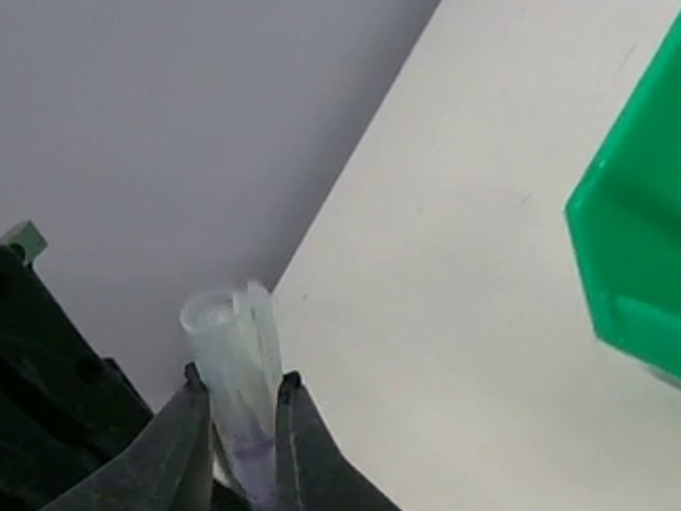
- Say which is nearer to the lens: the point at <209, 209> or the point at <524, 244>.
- The point at <524, 244>, it seems.
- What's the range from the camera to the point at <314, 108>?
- I'd estimate 80.6 cm.
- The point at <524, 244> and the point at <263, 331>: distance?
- Somewhere around 37.0 cm.
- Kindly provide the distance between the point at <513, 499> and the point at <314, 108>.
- Roughly 49.7 cm in a straight line.
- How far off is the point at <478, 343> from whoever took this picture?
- Roughly 47.8 cm.
